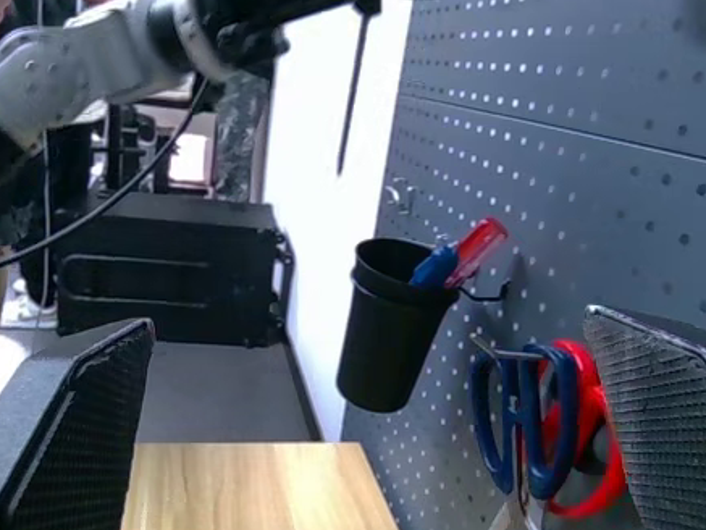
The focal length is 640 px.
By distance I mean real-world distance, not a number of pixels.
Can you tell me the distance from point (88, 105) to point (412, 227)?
0.347 metres

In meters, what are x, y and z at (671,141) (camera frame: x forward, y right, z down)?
(0.311, 0.150, -0.058)

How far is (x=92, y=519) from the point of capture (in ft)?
0.239

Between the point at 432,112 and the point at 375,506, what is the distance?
38.9 cm

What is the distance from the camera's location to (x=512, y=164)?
0.453 metres

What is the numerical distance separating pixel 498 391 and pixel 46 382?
13.73 inches

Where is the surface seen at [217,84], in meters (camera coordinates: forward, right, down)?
(0.410, -0.088, -0.116)

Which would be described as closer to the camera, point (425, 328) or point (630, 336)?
point (630, 336)

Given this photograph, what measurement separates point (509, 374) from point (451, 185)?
0.259 metres

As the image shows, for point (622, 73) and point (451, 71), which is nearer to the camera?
point (622, 73)

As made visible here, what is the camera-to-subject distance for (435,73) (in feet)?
1.981

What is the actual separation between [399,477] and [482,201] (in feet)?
0.998

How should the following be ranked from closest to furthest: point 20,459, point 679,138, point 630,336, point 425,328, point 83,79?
point 20,459 < point 630,336 < point 679,138 < point 83,79 < point 425,328

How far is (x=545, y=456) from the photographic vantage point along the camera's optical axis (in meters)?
0.326

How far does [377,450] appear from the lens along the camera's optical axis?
0.712 m

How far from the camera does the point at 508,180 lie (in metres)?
0.460

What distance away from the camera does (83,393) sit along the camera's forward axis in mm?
71

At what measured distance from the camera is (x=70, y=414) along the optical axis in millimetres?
68

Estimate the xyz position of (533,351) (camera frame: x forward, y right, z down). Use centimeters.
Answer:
(32.4, 9.0, 4.4)

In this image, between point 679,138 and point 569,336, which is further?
point 569,336

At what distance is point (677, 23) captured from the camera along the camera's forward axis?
311 mm

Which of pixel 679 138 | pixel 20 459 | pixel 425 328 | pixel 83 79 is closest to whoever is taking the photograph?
pixel 20 459

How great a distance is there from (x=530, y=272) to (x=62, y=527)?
389 mm
